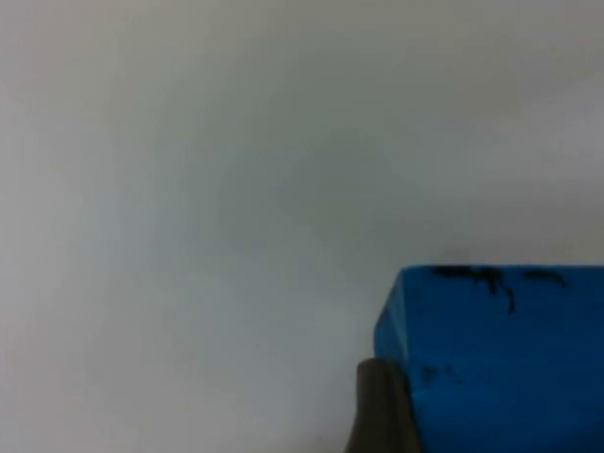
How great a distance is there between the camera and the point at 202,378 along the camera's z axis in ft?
0.520

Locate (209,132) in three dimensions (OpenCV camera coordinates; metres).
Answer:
(-0.028, -0.029, 0.182)

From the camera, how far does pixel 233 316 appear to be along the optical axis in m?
0.164

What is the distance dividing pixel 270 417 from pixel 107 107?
105 millimetres

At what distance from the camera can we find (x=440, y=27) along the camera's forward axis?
0.648 ft

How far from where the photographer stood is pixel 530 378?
0.296ft

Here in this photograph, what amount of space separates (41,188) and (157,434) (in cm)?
7.8

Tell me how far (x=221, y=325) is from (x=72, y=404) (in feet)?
0.142

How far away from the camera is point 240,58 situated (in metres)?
0.191

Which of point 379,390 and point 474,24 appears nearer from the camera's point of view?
point 379,390

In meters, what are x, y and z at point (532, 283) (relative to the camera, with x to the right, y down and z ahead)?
(0.040, 0.010, 0.103)

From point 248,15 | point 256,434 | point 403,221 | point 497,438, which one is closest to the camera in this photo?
point 497,438

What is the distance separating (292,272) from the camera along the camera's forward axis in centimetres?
16.9

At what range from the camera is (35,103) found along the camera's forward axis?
18.4cm

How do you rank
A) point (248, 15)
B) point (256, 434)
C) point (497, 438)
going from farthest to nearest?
point (248, 15) → point (256, 434) → point (497, 438)

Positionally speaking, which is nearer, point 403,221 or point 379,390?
point 379,390

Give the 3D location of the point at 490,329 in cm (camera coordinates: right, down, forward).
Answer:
(3.0, 1.7, 9.6)

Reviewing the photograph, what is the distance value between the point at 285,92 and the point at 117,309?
83 mm

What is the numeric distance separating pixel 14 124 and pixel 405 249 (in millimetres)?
123

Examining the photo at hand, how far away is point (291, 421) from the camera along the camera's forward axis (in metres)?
0.155

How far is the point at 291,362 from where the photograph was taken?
0.160 metres

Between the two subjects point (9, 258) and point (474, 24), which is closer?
point (9, 258)

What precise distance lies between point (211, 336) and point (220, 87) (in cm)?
7.8
